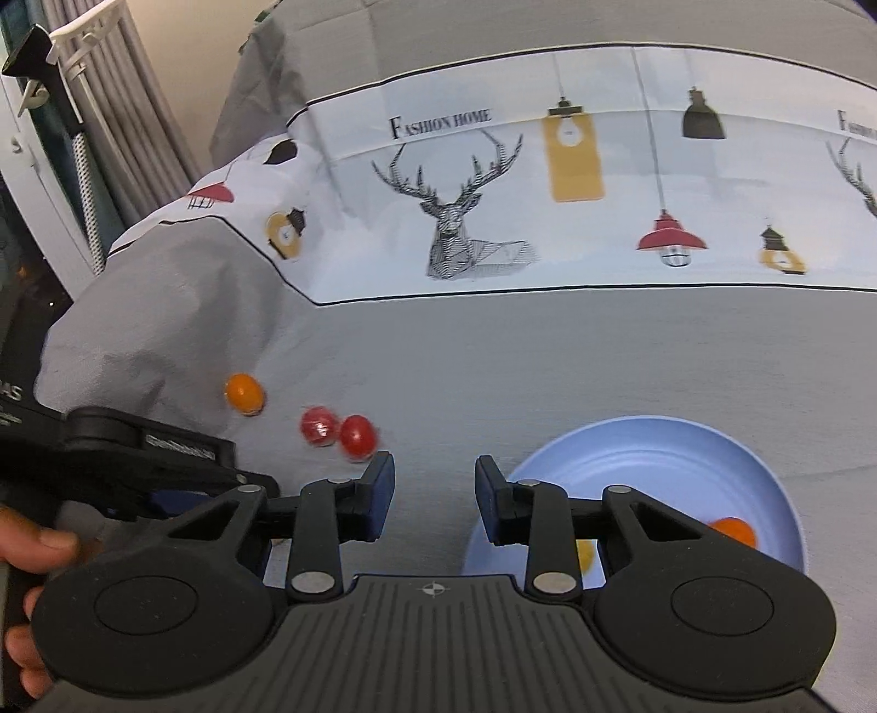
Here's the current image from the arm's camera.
Q: Would the small red fruit at <357, 431> make it through a 0.04 metres-wide passage? True or false?
A: true
Q: Which is the more faraway one, the light blue bowl at <689, 466> or the orange fruit at <245, 392>?
A: the orange fruit
